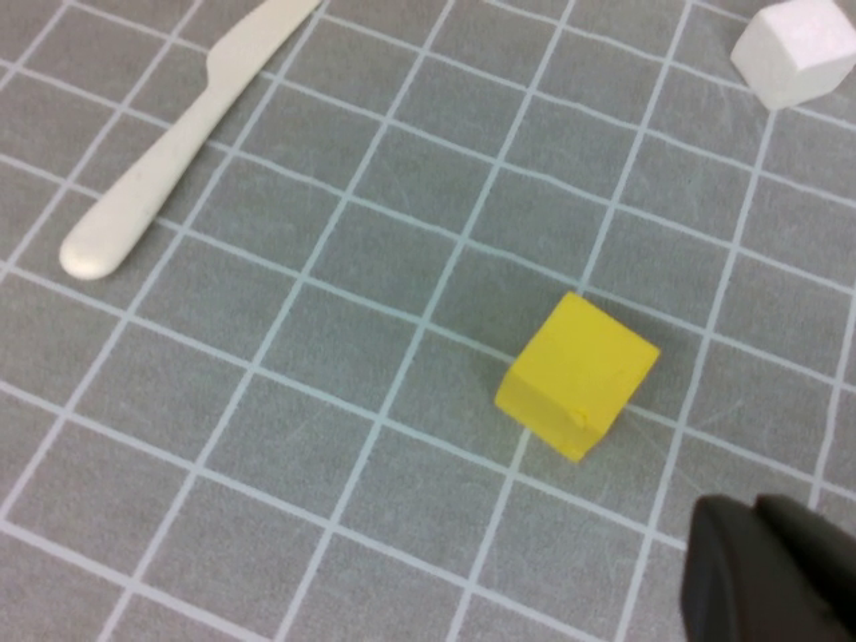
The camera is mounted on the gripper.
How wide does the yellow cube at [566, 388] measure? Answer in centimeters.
3.3 centimeters.
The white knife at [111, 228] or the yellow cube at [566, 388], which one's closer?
The yellow cube.
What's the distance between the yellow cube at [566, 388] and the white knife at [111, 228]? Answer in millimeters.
163 millimeters.
